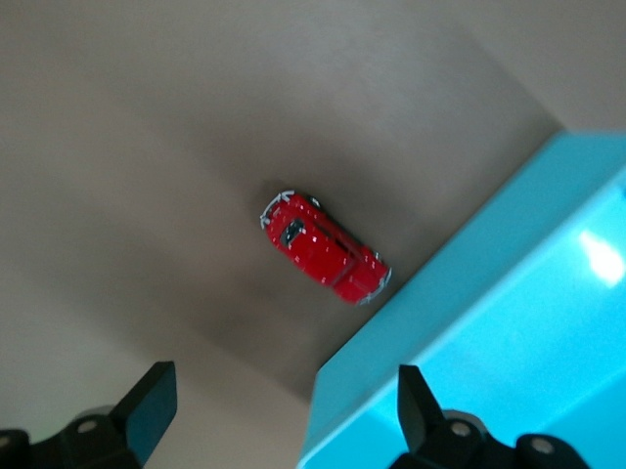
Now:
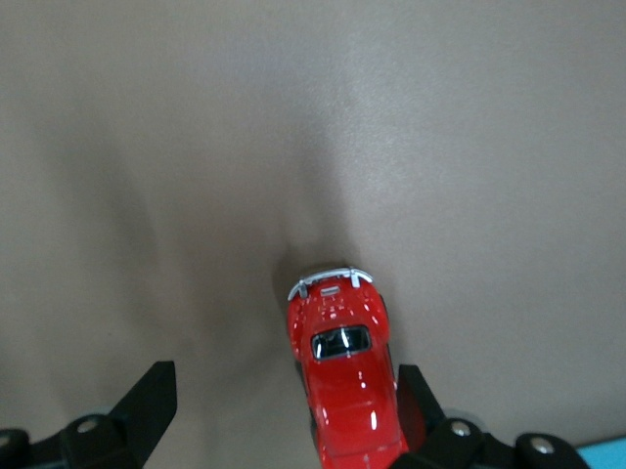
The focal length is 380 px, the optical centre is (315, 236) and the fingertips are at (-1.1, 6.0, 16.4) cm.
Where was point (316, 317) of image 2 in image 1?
[276, 227]
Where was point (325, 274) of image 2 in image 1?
[271, 203]
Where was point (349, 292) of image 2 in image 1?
[285, 205]
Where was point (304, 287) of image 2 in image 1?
[265, 217]
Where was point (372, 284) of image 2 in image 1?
[296, 194]
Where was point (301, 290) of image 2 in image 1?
[265, 220]
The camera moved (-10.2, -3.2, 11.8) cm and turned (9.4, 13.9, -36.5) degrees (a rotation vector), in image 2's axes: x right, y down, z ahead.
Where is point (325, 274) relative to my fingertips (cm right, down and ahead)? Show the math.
Match in image 1: (271, 203)
Lens distortion: small
With the camera's turn undone = (271, 203) rotated by (-9.4, -13.9, 36.5) degrees = (190, 211)
Disparity in x = 190 − 325 = -135 px
Pixels from centre = 190 − 315 = -125 px
Depth = (focal length × move right − pixels from centre × move ahead) ÷ disparity = (380 × (-10.2) − (-125) × 11.8) ÷ (-135) = (-3876 − (-1475)) ÷ (-135) = -2401 ÷ (-135) = 17.8 cm
Right of the camera = (x − centre x) × depth ÷ focal length = (325 − 315) × 17.8 ÷ 380 = 0.5 cm
Down from the camera = (y − centre y) × depth ÷ focal length = (274 − 236) × 17.8 ÷ 380 = 1.8 cm
From the fingertips = (right, down, depth) − fingertips = (0.5, 1.8, 17.8) − (-1.1, 6.0, 16.4) = (1.6, -4.2, 1.4) cm
Between the fingers? no
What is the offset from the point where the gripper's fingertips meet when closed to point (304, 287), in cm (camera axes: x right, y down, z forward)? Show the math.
Match in image 1: (265, 217)
Lens distortion: small
With the camera's turn undone = (265, 217) rotated by (-9.4, -13.9, 36.5) degrees = (176, 219)
Disparity in x = 176 − 304 = -128 px
Pixels from centre = 176 − 315 = -139 px
Depth = (focal length × move right − pixels from centre × move ahead) ÷ disparity = (380 × (-10.2) − (-139) × 11.8) ÷ (-128) = (-3876 − (-1640.2)) ÷ (-128) = -2235.8 ÷ (-128) = 17.5 cm
Right of the camera = (x − centre x) × depth ÷ focal length = (304 − 315) × 17.5 ÷ 380 = -0.5 cm
Down from the camera = (y − centre y) × depth ÷ focal length = (287 − 236) × 17.5 ÷ 380 = 2.3 cm
From the fingertips = (right, down, depth) − fingertips = (-0.5, 2.3, 17.5) − (-1.1, 6.0, 16.4) = (0.6, -3.7, 1.1) cm
Between the fingers? no
